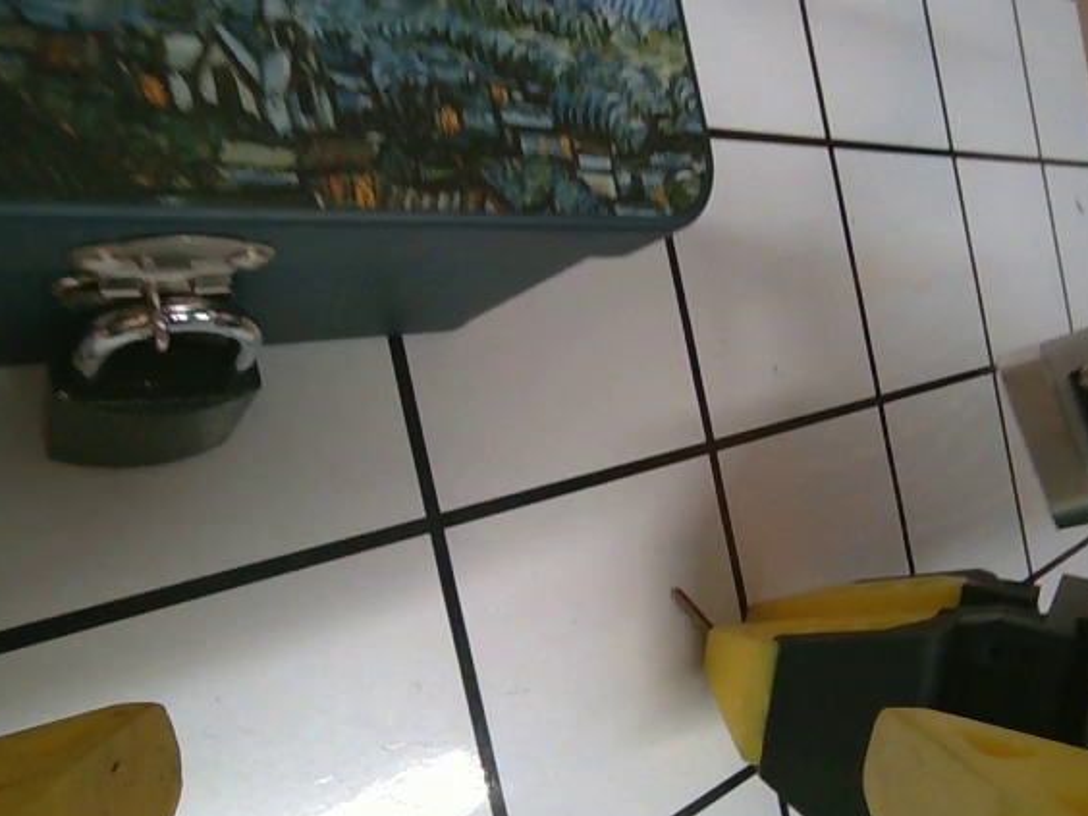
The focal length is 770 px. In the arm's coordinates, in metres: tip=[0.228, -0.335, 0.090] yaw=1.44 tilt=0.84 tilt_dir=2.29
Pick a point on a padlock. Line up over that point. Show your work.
Padlock: pixel (153, 375)
Where the gripper would land: (291, 671)
Error right in the image ≈ -0.036 m
Error up in the image ≈ 0.051 m
Image right, in the arm's axes = (cos(yaw), sin(yaw)) = (cos(1.44), sin(1.44)) = (0.130, 0.991)
Image up, in the arm's axes = (-sin(yaw), cos(yaw)) = (-0.991, 0.130)
Move = error right · image right + error up · image up = -0.036 · (0.130, 0.991) + 0.051 · (-0.991, 0.130) = (-0.055, -0.029) m
New position = tip + move = (0.228, -0.335) + (-0.055, -0.029) = (0.173, -0.364) m
Length of the move = √((-0.055)² + (-0.029)²) = 0.062 m
Lined up before moving (within 0.02 m)? 0.062 ≥ 0.02, so no
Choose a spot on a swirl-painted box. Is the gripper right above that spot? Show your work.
Swirl-painted box: pixel (380, 99)
Where the gripper would land: (291, 671)
Error right in the image ≈ -0.020 m (measured parallel to the ground, though from here the point appears right of the landing spot)
Error up in the image ≈ 0.079 m
Image right, in the arm's axes = (cos(yaw), sin(yaw)) = (cos(1.44), sin(1.44)) = (0.130, 0.991)
Image up, in the arm's axes = (-sin(yaw), cos(yaw)) = (-0.991, 0.130)
Move = error right · image right + error up · image up = -0.020 · (0.130, 0.991) + 0.079 · (-0.991, 0.130) = (-0.081, -0.010) m
New position = tip + move = (0.228, -0.335) + (-0.081, -0.010) = (0.147, -0.345) m
Length of the move = √((-0.081)² + (-0.010)²) = 0.082 m
Lined up (within 0.02 m)? 0.082 ≥ 0.02, so no
